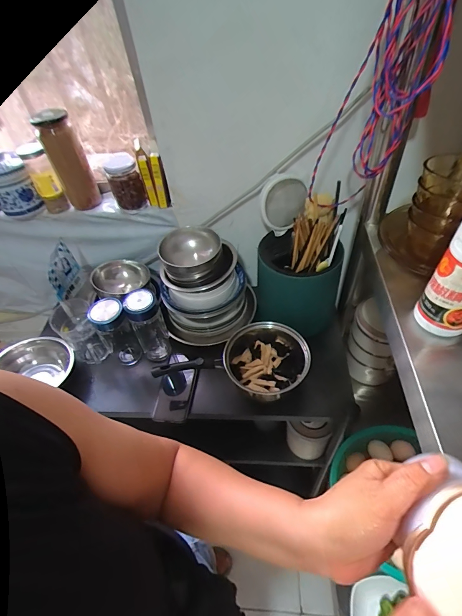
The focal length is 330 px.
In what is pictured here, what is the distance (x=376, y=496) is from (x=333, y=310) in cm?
59.7

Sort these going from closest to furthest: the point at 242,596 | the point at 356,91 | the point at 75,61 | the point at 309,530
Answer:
1. the point at 309,530
2. the point at 356,91
3. the point at 75,61
4. the point at 242,596

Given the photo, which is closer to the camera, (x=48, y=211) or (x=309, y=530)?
(x=309, y=530)

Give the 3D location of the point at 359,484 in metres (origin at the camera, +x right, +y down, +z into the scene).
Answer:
(0.099, 0.136, 0.256)

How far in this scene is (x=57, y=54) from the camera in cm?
65.0

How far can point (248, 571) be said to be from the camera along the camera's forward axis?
3.675ft

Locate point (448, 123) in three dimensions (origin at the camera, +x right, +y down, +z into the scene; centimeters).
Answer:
(39.1, -33.3, 59.8)

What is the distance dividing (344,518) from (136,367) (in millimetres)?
618

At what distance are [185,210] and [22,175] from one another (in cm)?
37.2

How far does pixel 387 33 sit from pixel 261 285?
1.689ft

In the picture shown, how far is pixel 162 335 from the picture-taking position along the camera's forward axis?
798 millimetres

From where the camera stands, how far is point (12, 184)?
2.457ft

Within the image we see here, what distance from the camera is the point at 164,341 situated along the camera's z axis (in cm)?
78.9

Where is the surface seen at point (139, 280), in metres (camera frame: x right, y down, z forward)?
(-0.228, -0.069, 0.829)

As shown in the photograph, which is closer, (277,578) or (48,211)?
(48,211)

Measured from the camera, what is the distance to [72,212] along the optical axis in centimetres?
80.5

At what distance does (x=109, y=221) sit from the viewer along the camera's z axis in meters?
0.816

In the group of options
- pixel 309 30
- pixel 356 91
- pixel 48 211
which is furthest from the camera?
pixel 48 211

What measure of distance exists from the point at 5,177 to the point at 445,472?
930 mm

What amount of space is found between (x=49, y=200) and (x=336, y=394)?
0.796m

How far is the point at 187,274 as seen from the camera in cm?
68.4

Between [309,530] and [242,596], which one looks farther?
[242,596]

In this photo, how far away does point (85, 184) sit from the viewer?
0.782m
